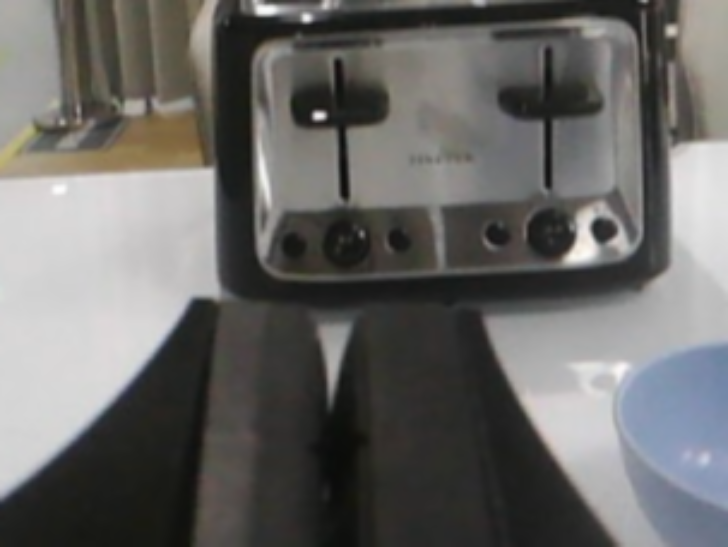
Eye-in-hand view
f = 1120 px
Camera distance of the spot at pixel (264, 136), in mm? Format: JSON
{"estimate_mm": 613}

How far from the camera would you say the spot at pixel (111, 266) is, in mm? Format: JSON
{"estimate_mm": 750}

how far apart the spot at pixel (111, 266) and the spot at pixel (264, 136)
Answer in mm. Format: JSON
{"estimate_mm": 191}

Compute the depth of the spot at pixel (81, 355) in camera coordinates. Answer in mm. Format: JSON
{"estimate_mm": 630}

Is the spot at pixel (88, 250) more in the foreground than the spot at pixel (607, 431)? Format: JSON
{"estimate": false}

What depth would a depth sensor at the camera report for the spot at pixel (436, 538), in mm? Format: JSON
{"estimate_mm": 83}

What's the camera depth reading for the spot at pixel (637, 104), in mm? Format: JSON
{"estimate_mm": 618}

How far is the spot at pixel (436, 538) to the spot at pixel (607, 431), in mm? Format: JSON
{"estimate_mm": 471}

